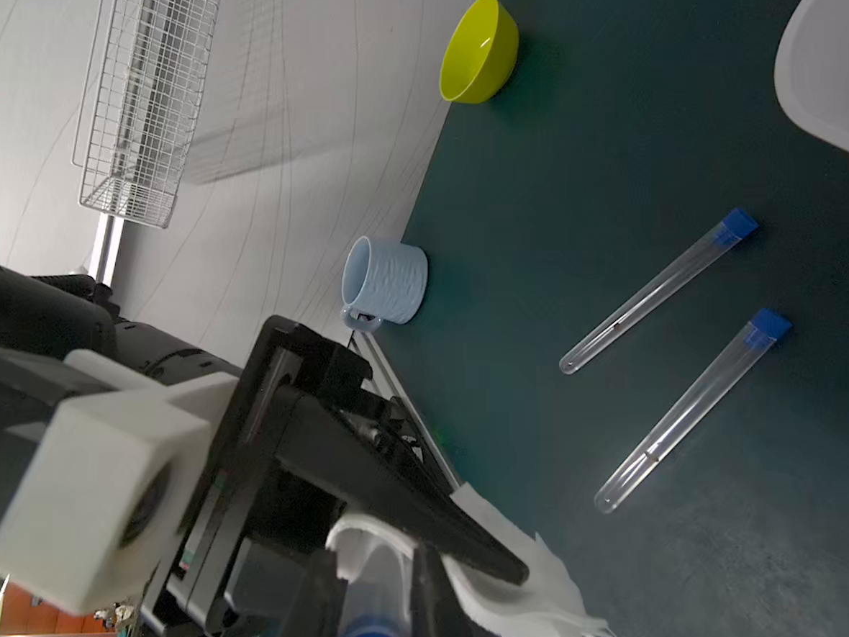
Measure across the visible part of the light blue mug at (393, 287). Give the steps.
Real span ≈ 11.2 cm
Opposite edges: (342, 280), (424, 292)
Apparent span = √((424 - 342)² + (292 - 280)²) = 83 px
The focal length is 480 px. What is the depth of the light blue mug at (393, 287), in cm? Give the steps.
Distance = focal length × real span / apparent span = 480 × 11.2 / 83 = 64.8 cm
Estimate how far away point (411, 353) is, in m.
0.627
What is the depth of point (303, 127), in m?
0.664
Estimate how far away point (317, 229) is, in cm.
72.0
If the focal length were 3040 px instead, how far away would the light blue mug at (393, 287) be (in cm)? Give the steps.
Distance = focal length × real span / apparent span = 3040 × 11.2 / 83 = 410.2 cm
